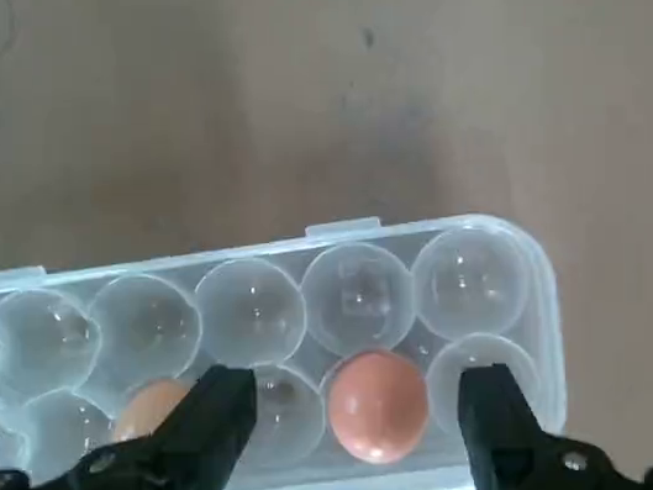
Prompt: Not the length, the width: how wide is the egg near (378, 405)?
(A) 4.2 centimeters
(B) 2.3 centimeters
Response: (A)

